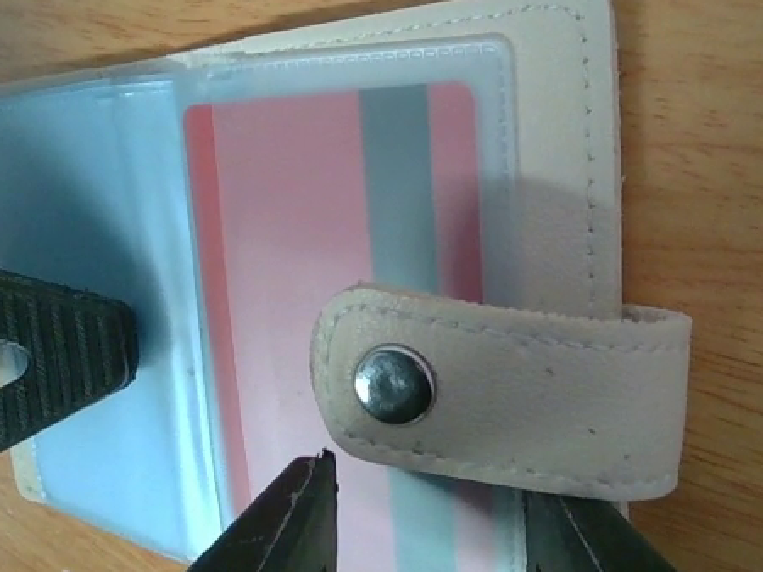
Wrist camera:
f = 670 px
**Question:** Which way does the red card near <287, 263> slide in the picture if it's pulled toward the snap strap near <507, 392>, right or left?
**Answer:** right

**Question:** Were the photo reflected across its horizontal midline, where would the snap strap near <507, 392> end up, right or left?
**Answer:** right

